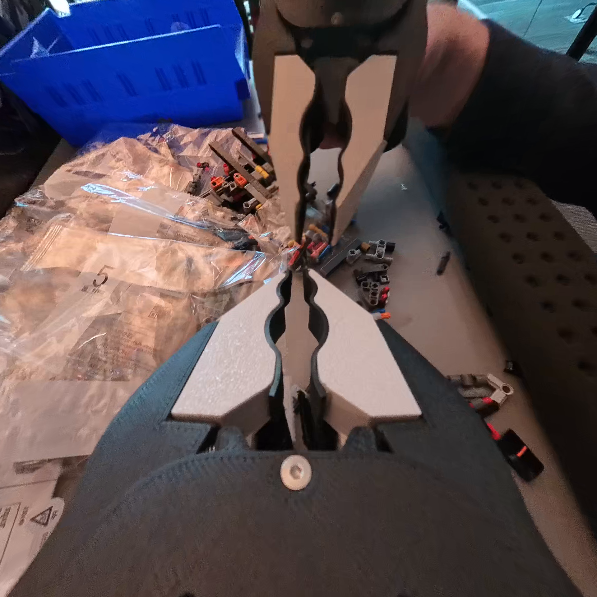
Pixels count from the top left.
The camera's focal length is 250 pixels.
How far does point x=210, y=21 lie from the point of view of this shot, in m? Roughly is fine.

About 0.41 meters

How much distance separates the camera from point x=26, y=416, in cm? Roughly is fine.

About 14 centimeters

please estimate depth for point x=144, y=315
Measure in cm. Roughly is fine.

About 19 centimeters

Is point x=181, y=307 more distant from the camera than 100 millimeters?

Yep

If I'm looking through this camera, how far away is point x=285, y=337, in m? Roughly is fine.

About 0.21 meters

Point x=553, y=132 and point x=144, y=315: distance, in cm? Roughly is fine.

About 38 centimeters

